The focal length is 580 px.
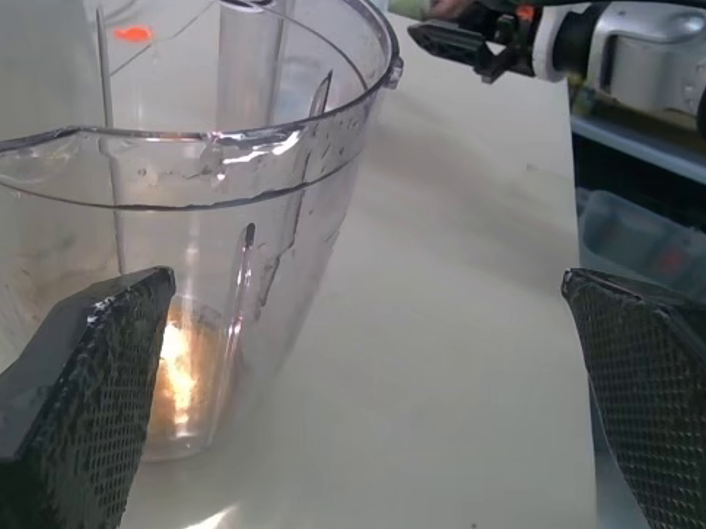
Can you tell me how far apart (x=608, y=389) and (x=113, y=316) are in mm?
73

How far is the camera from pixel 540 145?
51.2cm

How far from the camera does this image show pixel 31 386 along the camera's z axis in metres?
0.059

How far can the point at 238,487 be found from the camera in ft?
0.799

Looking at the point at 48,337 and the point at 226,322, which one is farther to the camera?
the point at 226,322

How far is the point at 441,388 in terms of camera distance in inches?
11.92

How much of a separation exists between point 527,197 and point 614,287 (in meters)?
0.375

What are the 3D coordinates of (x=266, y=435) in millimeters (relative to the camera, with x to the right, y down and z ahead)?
(-40, 78, 262)

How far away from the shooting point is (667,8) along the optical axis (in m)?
0.344

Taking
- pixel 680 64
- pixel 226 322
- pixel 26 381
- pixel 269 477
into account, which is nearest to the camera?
pixel 26 381

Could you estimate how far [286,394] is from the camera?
0.915 ft

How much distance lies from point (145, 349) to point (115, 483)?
0.75 inches

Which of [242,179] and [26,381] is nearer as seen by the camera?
[26,381]

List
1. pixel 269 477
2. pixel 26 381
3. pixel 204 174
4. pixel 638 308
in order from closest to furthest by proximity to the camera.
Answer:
pixel 26 381
pixel 638 308
pixel 204 174
pixel 269 477

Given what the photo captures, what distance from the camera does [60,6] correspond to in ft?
0.578

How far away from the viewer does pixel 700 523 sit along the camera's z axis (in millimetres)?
70

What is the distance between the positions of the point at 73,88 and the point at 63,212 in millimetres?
110

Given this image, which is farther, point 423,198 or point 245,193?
point 423,198

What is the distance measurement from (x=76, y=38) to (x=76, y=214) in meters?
0.108

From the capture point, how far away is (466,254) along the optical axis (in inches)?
15.11

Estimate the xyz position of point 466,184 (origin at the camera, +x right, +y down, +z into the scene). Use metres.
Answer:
(0.085, -0.061, 0.443)

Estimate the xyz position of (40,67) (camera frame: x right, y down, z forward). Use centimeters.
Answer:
(-10.4, -6.5, 18.0)
